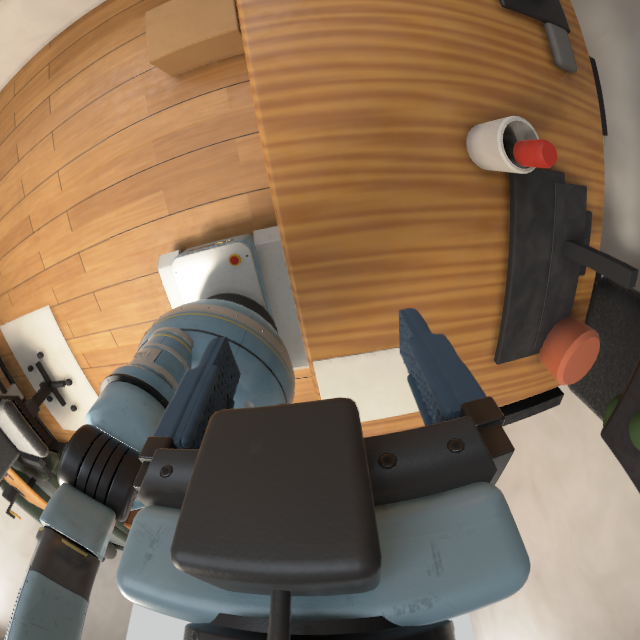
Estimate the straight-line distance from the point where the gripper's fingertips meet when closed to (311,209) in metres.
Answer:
0.279

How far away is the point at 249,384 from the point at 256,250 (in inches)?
21.95

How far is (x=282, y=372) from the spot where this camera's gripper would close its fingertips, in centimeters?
64.4

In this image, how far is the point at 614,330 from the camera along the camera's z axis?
1.801 ft

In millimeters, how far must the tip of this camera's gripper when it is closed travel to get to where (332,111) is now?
335

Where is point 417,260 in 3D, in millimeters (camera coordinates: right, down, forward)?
(151, -92, 418)

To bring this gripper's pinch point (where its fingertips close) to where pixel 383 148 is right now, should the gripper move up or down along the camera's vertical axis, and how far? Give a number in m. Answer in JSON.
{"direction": "up", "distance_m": 0.251}

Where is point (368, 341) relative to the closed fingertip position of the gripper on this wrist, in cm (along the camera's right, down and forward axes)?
(8.6, 2.3, 32.7)

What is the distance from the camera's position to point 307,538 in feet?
0.100

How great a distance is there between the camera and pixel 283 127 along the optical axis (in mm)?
323

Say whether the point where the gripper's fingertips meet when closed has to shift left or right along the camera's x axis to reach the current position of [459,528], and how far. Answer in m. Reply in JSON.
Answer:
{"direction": "right", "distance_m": 0.031}

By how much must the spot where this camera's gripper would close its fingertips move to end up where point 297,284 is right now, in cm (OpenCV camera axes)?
(-3.1, -6.8, 27.5)

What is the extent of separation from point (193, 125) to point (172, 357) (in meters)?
0.963

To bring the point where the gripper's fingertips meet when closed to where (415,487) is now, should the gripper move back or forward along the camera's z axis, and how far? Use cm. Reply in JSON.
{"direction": "back", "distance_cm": 10.4}

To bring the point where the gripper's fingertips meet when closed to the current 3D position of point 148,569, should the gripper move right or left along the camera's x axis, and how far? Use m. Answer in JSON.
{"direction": "left", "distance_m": 0.035}

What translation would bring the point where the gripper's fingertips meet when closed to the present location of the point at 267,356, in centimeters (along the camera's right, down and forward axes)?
(-13.6, 8.3, 58.4)

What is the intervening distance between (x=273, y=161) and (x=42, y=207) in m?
1.660

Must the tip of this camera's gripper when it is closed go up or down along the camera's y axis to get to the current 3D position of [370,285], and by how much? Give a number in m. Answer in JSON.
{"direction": "up", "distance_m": 0.067}

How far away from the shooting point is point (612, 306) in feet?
1.796

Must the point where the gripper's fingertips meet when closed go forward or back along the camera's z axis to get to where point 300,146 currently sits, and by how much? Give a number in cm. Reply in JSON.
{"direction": "forward", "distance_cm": 18.0}
